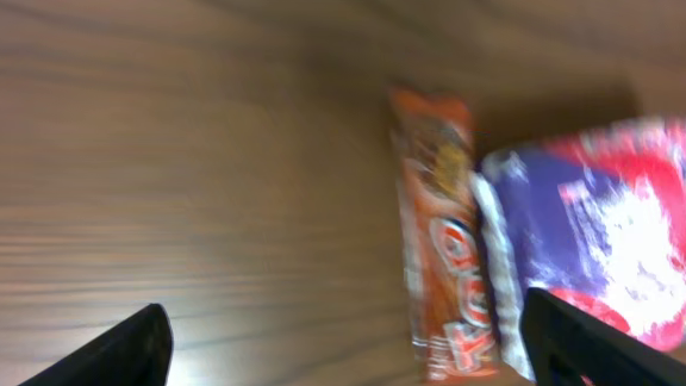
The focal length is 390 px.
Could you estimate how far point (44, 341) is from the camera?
8.02 inches

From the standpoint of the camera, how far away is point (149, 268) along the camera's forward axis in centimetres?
21.5

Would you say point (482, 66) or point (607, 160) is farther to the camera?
point (482, 66)

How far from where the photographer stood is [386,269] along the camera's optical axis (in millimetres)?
245

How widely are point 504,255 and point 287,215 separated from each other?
0.127 meters

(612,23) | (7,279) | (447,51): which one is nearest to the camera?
(7,279)

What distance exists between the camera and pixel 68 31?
203 mm

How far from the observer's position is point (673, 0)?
0.948ft

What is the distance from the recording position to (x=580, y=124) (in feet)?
0.898

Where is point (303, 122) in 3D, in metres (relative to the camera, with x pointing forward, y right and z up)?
(0.232, -0.024, 0.043)

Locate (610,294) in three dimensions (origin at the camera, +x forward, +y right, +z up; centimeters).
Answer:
(20.6, 14.2, -5.4)

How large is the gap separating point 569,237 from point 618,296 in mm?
41

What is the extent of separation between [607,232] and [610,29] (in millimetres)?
164

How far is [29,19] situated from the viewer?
199mm

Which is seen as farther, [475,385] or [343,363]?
[475,385]

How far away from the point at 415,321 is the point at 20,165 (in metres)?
0.244

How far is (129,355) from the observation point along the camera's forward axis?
0.077 m

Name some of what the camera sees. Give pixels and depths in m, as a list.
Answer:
- orange-red snack bar (443, 234): 0.227 m
